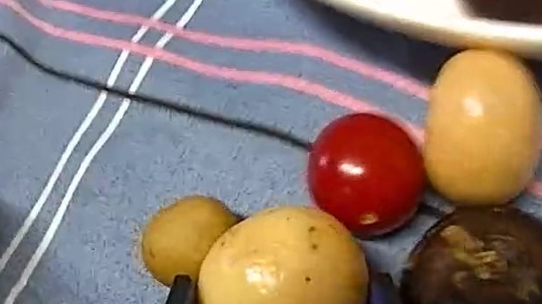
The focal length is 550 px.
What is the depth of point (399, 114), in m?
0.165
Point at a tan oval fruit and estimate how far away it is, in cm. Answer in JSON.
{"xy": [483, 126], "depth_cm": 12.2}
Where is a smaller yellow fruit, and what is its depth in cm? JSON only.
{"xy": [188, 235], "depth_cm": 13.9}
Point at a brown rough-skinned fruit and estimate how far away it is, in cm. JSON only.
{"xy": [490, 288], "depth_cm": 11.1}
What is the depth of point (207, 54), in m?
0.200
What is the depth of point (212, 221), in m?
0.142
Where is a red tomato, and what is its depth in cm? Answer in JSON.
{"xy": [367, 175], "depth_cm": 13.2}
